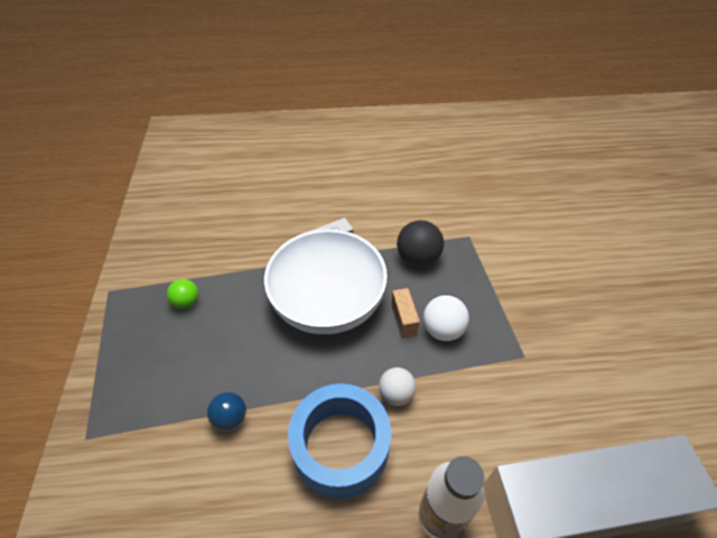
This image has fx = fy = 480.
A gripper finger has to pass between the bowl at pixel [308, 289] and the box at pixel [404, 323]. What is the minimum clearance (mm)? 12 mm
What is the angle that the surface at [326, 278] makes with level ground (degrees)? 3°
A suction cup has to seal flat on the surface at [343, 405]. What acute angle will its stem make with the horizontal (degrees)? 0°
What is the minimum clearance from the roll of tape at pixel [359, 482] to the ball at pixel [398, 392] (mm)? 15 mm
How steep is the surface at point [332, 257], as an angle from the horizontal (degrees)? 45°
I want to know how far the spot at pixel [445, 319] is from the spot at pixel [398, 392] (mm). 107 mm
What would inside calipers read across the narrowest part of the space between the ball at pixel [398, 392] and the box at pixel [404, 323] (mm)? 55 mm
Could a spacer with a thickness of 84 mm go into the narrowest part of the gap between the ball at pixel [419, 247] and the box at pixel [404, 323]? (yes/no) No
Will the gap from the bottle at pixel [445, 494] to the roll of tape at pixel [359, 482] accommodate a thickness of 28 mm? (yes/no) Yes
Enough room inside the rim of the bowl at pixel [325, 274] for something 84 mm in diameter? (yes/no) Yes
